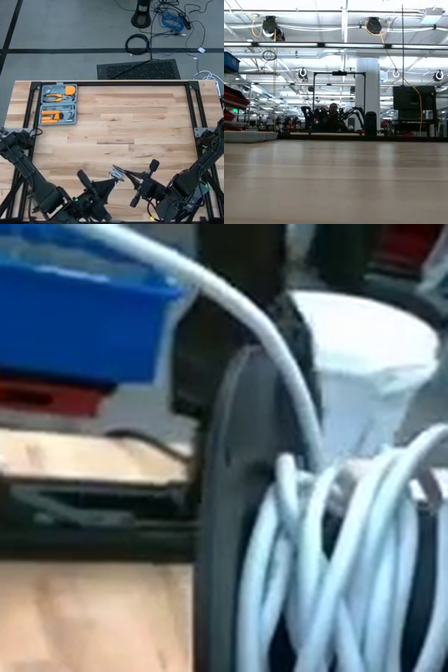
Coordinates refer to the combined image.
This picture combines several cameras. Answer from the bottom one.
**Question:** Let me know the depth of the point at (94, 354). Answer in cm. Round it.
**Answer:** 201 cm

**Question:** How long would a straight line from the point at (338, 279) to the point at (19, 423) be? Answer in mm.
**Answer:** 2789 mm

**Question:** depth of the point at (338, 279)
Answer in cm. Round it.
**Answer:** 463 cm

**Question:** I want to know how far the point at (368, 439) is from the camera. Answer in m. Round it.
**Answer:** 1.85 m

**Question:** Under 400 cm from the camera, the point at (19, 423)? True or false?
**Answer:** true

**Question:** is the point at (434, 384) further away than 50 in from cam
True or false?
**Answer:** true

